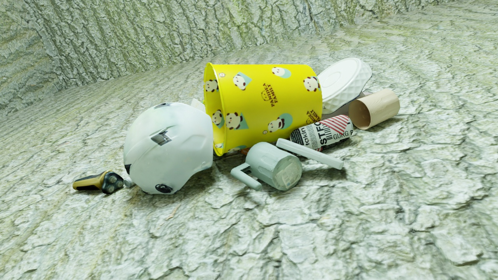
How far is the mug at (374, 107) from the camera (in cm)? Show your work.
Edge pixels: (350, 119), (397, 97)
Actual size across the line of sight ≈ 14.0 cm
Size in the image = sqrt((397 - 350)^2 + (119 - 97)^2) = 52 px
Focal length ≈ 360 px
Depth = focal length * actual size / size in the image = 360 * 14.0 / 52 = 96.9 cm
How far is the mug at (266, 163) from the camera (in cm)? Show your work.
Edge pixels: (230, 171), (301, 171)
Actual size across the line of sight ≈ 15.3 cm
Size in the image = 301 - 230 = 71 px
Depth = focal length * actual size / size in the image = 360 * 15.3 / 71 = 77.6 cm
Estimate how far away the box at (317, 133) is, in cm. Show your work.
Edge pixels: (289, 140), (351, 120)
Actual size across the line of sight ≈ 16.1 cm
Size in the image = sqrt((351 - 289)^2 + (140 - 120)^2) = 65 px
Depth = focal length * actual size / size in the image = 360 * 16.1 / 65 = 89.2 cm
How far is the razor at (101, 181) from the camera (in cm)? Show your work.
Edge pixels: (75, 189), (121, 176)
Actual size across the line of sight ≈ 12.9 cm
Size in the image = sqrt((121 - 75)^2 + (189 - 176)^2) = 48 px
Depth = focal length * actual size / size in the image = 360 * 12.9 / 48 = 96.8 cm
